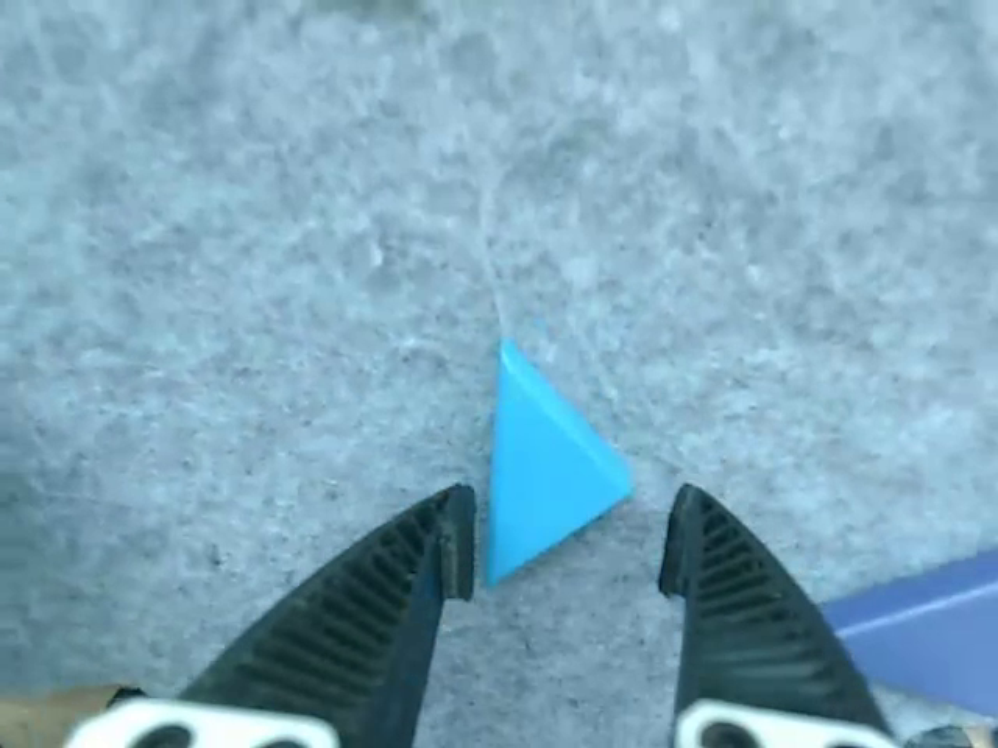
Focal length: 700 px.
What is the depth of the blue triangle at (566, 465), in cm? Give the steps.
Actual size ≈ 2.4 cm
Edge pixels: (491, 461), (627, 470)
Apparent size = √((627 - 491)² + (470 - 461)²) = 136 px
Distance from the camera = focal length × actual size / apparent size = 700 × 2.4 / 136 = 12.4 cm
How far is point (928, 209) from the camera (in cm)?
10.9
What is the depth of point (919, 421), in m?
0.122
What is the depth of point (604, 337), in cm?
11.9
